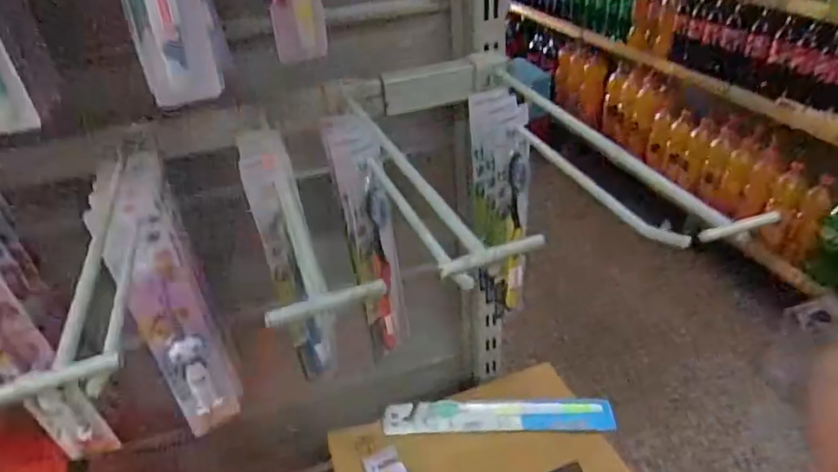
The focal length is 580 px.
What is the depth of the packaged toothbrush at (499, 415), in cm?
61.9
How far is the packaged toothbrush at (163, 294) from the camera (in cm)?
42.0
